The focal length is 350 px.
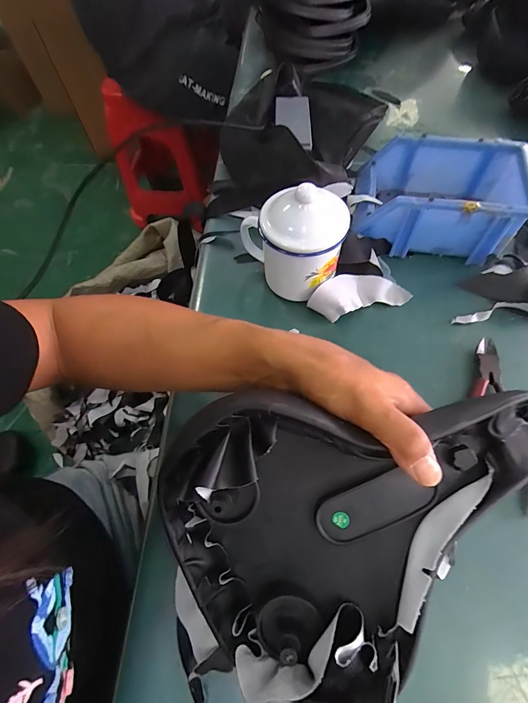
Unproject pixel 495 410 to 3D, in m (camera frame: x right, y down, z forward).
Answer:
(0.136, 0.035, 0.201)

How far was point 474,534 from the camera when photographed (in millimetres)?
279

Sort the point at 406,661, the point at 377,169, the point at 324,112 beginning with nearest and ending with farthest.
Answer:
the point at 406,661 → the point at 377,169 → the point at 324,112

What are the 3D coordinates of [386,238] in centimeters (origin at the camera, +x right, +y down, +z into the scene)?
(14.2, -13.1, 40.4)

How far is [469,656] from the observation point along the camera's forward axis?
9.78 inches

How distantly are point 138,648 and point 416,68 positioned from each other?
0.969m

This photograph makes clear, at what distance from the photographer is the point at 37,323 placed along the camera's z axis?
26.2 cm

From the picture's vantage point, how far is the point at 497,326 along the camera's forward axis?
36.3cm

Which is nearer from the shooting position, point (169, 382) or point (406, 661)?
point (406, 661)

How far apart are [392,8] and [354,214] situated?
2.112 ft

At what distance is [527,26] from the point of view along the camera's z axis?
1.977 feet

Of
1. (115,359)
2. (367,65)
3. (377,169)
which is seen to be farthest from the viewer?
(367,65)

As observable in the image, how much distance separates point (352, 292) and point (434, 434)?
214 mm

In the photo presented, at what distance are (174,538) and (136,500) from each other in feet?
0.772

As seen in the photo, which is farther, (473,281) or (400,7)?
(400,7)

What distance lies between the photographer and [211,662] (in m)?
0.228

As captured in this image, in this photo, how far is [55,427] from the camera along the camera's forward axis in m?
0.915

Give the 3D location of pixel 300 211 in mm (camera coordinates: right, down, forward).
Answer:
(33, -126, 316)

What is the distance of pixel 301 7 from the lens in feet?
2.048

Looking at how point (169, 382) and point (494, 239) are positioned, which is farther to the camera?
point (494, 239)

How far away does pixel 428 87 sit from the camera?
0.693 meters

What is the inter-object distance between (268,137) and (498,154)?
27.6cm

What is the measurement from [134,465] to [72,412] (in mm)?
507
